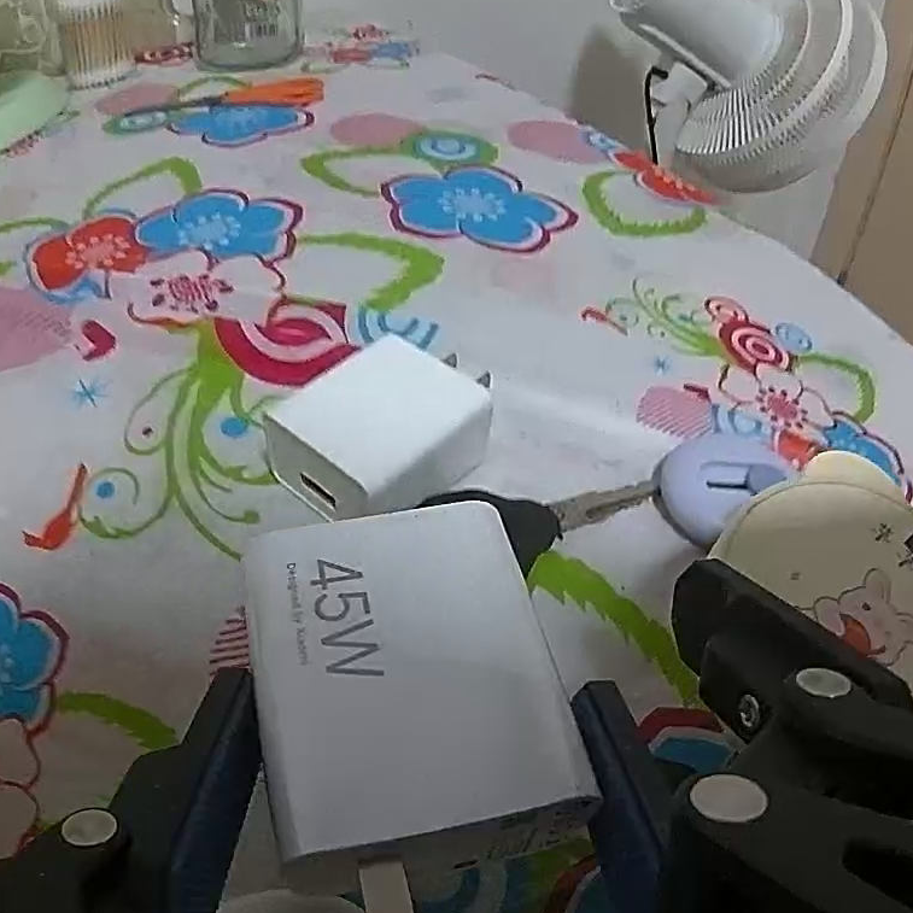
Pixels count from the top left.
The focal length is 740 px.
### I'd like to know which is nearer the camera: the charger near (419, 736) or the lilac round gadget. Tell me briefly.
It's the charger.

### How much is the width of the charger near (419, 736)? Tell me briefly.
Looks like 44 mm.

